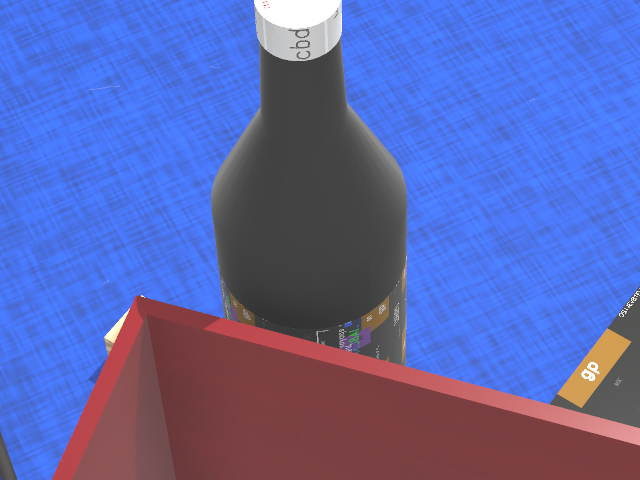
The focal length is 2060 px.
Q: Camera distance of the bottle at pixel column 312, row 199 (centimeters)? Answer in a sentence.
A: From the lens, the bottle at pixel column 312, row 199 is about 76.0 centimetres away.
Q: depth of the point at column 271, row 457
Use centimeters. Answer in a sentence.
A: The depth of the point at column 271, row 457 is 85.0 centimetres.
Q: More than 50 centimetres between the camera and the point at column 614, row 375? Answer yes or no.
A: yes
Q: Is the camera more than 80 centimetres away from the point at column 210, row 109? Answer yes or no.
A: yes
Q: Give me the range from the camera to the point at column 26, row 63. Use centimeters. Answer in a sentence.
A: Looking through the camera, the point at column 26, row 63 is about 108.8 centimetres away.
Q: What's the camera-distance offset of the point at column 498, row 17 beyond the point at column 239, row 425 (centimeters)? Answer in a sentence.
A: With the point at column 239, row 425 set to zero depth, the point at column 498, row 17 sits at 26.0 centimetres.
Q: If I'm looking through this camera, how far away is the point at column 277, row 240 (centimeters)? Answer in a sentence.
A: The point at column 277, row 240 is at a depth of 77.1 centimetres.
